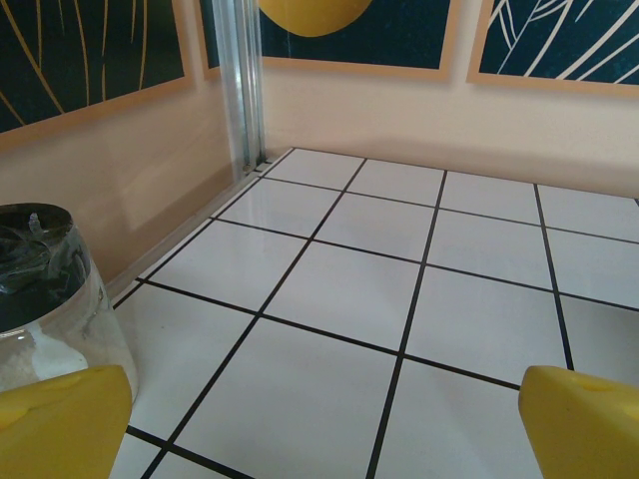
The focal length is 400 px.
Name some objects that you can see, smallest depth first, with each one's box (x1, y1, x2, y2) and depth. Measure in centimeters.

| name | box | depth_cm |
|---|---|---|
| glass jar | [0, 204, 138, 398] | 16.3 |
| framed botanical picture | [0, 0, 192, 150] | 29.3 |
| framed botanical picture | [468, 0, 639, 96] | 37.5 |
| framed botanical picture | [259, 0, 460, 81] | 43.2 |

